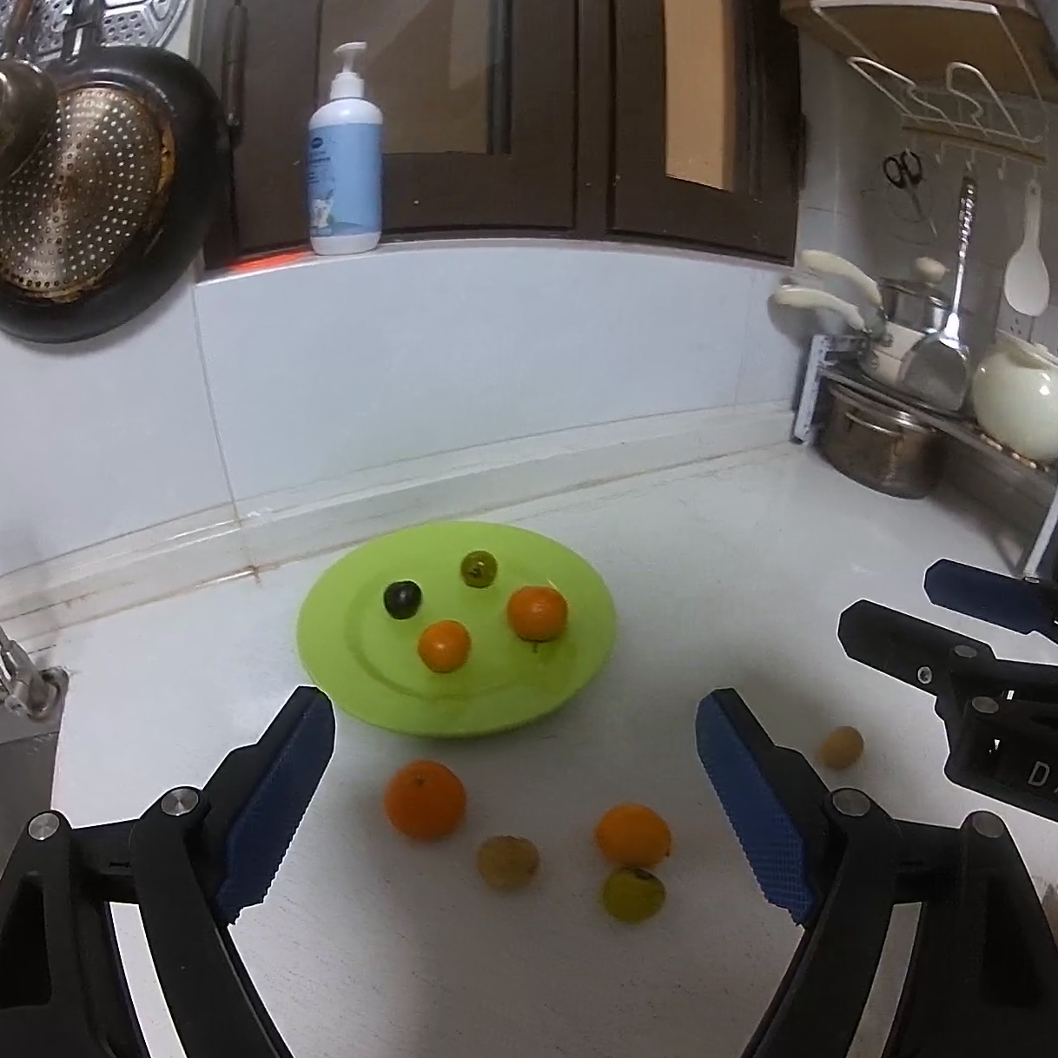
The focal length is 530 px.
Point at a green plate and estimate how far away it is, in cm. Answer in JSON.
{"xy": [348, 640], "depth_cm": 34.9}
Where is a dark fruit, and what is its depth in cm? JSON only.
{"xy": [402, 598], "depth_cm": 36.5}
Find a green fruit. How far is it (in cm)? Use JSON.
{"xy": [479, 568], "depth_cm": 39.5}
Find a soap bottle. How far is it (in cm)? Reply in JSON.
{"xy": [346, 180], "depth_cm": 31.7}
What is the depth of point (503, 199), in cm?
43.5
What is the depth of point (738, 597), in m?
0.407
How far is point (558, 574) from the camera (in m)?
0.405
